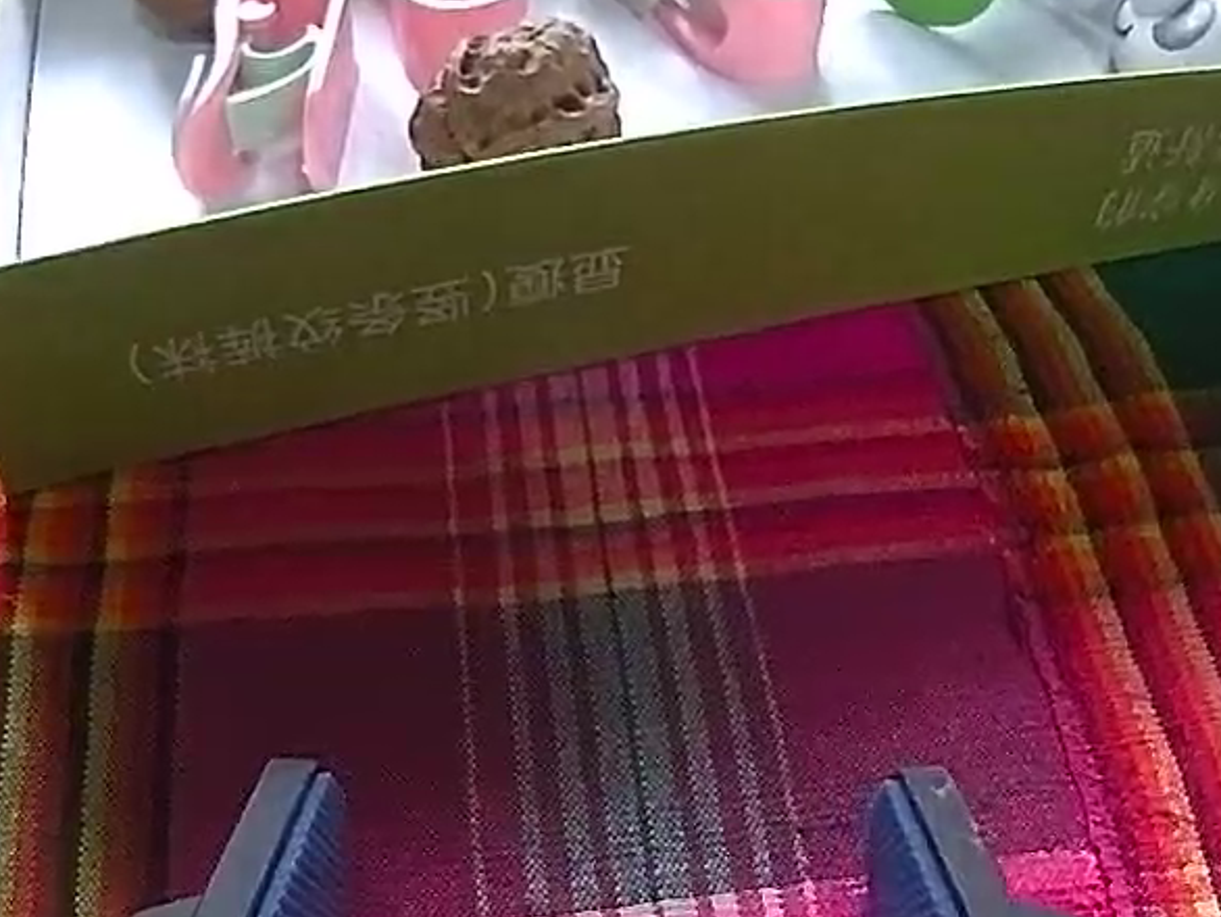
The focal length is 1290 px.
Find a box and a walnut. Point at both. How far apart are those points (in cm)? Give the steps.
Box: at (103, 321), depth ≈ 13.5 cm
Walnut: at (530, 86), depth ≈ 16.1 cm
Difference across the image ≈ 5.7 cm
Depth difference = 16.1 - 13.5 = 2.6 cm
Straight-line distance = √(difference across the image² + depth difference²) = √(5.7² + 2.6²) = 6.3 cm
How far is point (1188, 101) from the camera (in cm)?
15.6
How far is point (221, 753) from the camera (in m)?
0.130
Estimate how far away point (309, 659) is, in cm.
13.7
